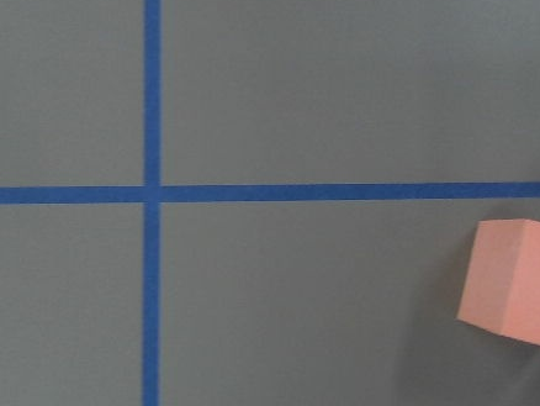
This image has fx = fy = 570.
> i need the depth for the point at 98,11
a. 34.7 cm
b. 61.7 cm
a
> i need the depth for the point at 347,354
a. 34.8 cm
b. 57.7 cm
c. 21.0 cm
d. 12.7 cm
a
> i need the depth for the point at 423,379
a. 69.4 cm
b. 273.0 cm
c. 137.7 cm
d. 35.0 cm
d
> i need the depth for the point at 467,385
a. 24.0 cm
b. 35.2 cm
b
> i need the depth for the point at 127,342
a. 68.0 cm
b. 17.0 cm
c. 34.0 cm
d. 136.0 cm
c
